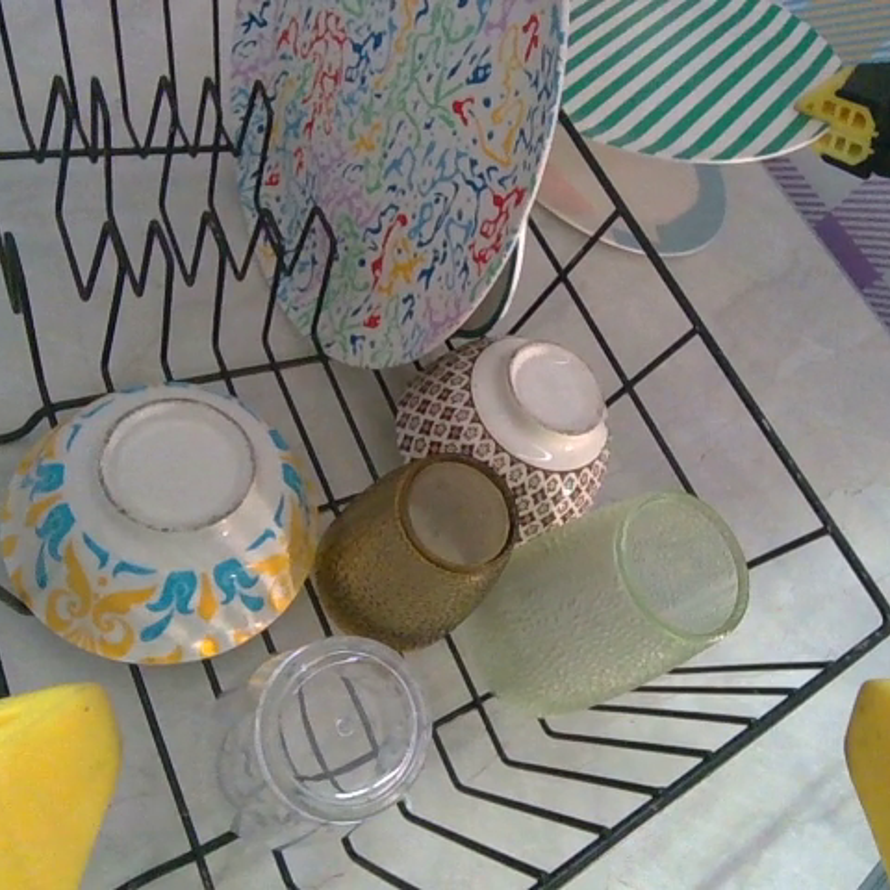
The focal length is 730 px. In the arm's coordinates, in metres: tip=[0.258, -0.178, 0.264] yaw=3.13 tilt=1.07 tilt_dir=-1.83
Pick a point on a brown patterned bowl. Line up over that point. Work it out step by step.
Brown patterned bowl: at (512, 403)
Spot straight below the gripper: (225, 848)
Gap right in the picture ≈ 0.086 m
Gap up in the picture ≈ 0.175 m
Picture right, in the arm's axes = (cos(yaw), sin(yaw)) = (cos(3.13), sin(3.13)) = (-1.000, 0.012)
Picture up, in the arm's axes = (-sin(yaw), cos(yaw)) = (-0.012, -1.000)
Move = gap right × picture right + gap up × picture up = 0.086 × (-1.000, 0.012) + 0.175 × (-0.012, -1.000) = (-0.088, -0.174) m
Goal = tip + move = (0.258, -0.178) + (-0.088, -0.174) = (0.170, -0.352) m
Distance to move = √((-0.088)² + (-0.174)²) = 0.195 m
Already lined up (within 0.02 m)? 0.195 ≥ 0.02, so no
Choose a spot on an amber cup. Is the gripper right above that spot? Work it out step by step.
Amber cup: at (414, 555)
Spot straight below the gripper: (225, 848)
Gap right in the picture ≈ 0.038 m
Gap up in the picture ≈ 0.087 m
Picture right, in the arm's axes = (cos(yaw), sin(yaw)) = (cos(3.13), sin(3.13)) = (-1.000, 0.012)
Picture up, in the arm's axes = (-sin(yaw), cos(yaw)) = (-0.012, -1.000)
Move = gap right × picture right + gap up × picture up = 0.038 × (-1.000, 0.012) + 0.087 × (-0.012, -1.000) = (-0.039, -0.087) m
Goal = tip + move = (0.258, -0.178) + (-0.039, -0.087) = (0.219, -0.265) m
Distance to move = √((-0.039)² + (-0.087)²) = 0.095 m
Lined up (within 0.02 m)? 0.095 ≥ 0.02, so no
